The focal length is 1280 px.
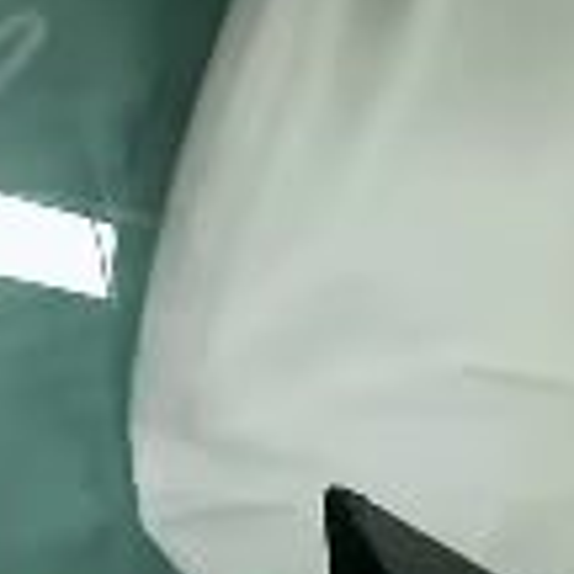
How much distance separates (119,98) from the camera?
0.618 feet

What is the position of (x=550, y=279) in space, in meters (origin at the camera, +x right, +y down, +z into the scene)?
(0.054, -0.002, 0.272)

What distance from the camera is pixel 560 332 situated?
290 mm

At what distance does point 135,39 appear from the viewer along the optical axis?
0.599ft

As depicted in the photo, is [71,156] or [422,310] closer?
[71,156]

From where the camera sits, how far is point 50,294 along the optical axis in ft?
0.690

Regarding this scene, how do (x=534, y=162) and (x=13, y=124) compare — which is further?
(x=534, y=162)

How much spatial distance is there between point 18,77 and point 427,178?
0.083 metres

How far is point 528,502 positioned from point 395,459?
0.209ft

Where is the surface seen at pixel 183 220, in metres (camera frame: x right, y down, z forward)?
(-0.017, -0.011, 0.211)

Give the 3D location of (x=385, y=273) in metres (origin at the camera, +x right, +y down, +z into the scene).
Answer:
(0.018, -0.002, 0.243)

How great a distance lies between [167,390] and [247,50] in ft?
0.247

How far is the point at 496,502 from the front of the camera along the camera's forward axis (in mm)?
336

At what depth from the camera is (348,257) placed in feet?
0.772

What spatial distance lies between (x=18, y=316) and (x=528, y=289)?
11.3cm

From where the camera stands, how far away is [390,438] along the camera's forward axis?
289 millimetres

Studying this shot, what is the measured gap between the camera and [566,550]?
1.239 feet

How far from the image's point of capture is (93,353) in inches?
8.89

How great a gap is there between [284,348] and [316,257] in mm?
23

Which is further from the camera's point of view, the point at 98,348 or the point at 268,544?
the point at 268,544

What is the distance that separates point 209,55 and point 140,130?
0.051 feet
